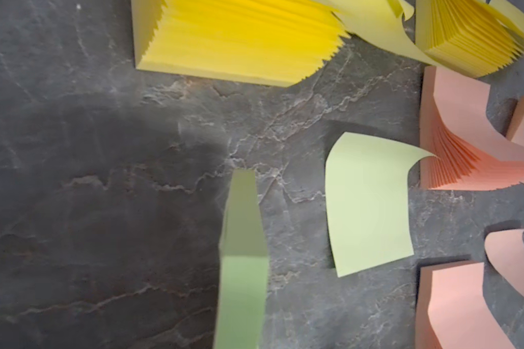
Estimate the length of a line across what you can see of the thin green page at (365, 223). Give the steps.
True span ≈ 7.5 cm
Edge pixels: (357, 271), (382, 138)
Span in the image = √((382 − 357)² + (271 − 138)²) = 135 px
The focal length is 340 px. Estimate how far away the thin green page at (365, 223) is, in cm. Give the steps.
Depth = focal length × true span / span in the image = 340 × 7.5 / 135 = 18.9 cm
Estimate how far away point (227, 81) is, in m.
0.15
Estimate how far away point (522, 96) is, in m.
0.31
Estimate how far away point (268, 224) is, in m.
0.16
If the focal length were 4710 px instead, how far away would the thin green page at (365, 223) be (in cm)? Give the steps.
Depth = focal length × true span / span in the image = 4710 × 7.5 / 135 = 261.7 cm
